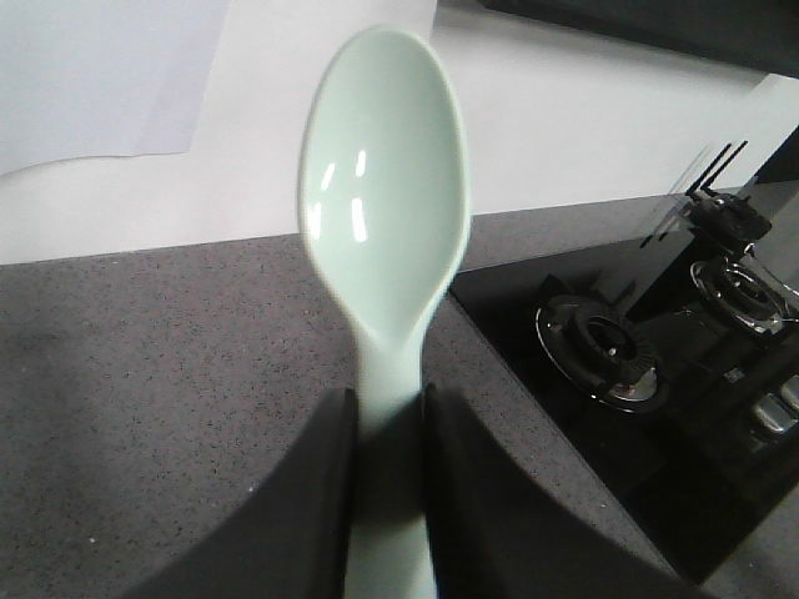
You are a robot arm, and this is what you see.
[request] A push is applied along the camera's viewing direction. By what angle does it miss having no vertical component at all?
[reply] approx. 38°
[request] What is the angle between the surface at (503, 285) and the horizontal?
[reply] approx. 1°
